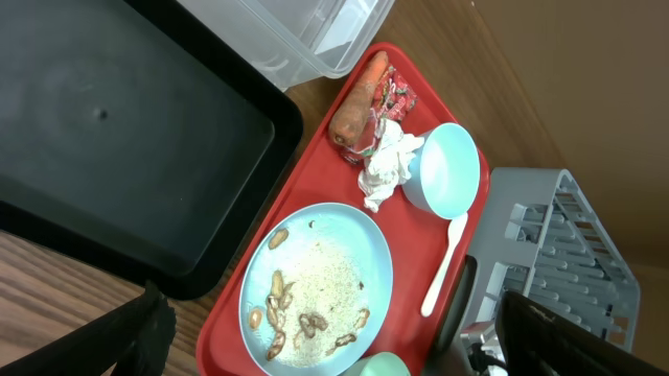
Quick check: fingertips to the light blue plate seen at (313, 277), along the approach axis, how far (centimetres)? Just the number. 20.6
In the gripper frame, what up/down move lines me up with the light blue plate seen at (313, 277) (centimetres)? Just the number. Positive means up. -16.6
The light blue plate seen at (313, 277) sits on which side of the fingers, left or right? left
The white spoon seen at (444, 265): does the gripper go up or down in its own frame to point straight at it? down
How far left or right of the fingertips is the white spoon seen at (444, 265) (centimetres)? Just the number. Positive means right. 15.3
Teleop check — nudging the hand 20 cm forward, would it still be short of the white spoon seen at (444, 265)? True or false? true
